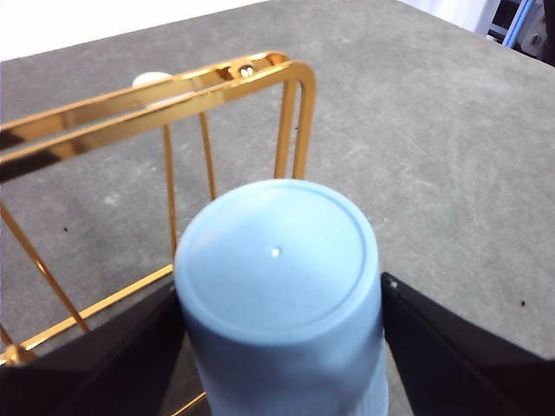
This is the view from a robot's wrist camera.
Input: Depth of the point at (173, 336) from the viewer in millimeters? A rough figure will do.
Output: 114 mm
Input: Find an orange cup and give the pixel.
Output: no orange cup in view
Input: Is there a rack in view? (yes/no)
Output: yes
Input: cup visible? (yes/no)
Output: yes
